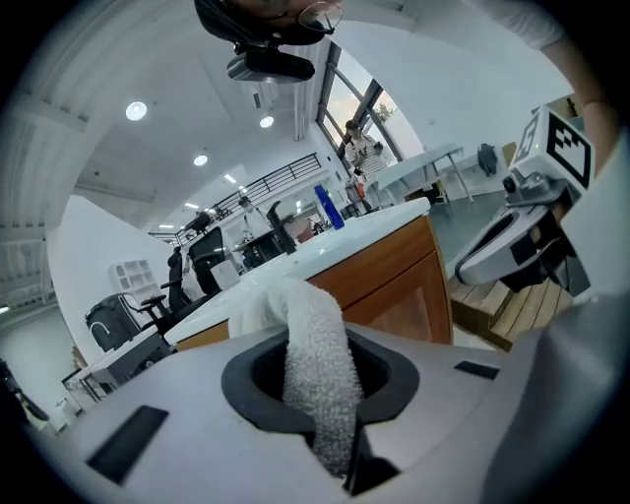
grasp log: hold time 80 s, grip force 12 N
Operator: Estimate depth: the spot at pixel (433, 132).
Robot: approx. 1.66 metres
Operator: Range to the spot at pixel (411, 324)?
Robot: approx. 0.27 metres
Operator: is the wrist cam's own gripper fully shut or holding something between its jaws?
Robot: holding something, partly open
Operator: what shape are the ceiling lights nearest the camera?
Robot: round
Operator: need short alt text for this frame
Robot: Fisheye gripper view of a bright workshop
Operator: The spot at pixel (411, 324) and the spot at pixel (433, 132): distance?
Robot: approx. 3.05 metres
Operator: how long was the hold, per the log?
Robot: 80 s
